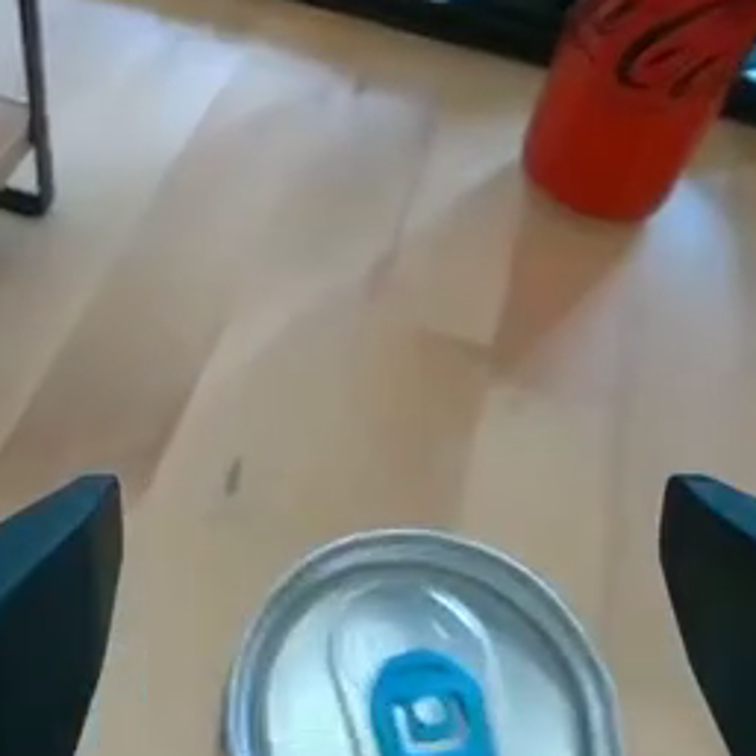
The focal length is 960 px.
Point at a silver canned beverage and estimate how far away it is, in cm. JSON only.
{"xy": [422, 739], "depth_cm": 24.4}
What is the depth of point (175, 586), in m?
0.271
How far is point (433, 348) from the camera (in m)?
0.340
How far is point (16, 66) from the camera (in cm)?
41.5
